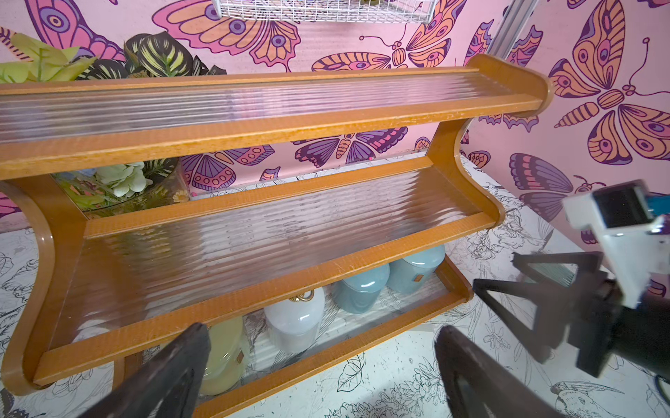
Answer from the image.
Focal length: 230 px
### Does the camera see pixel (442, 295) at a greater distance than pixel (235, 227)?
yes

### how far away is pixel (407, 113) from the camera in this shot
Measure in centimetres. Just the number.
19.8

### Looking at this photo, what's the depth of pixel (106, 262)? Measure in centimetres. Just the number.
23.1

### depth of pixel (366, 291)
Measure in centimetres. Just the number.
30.8

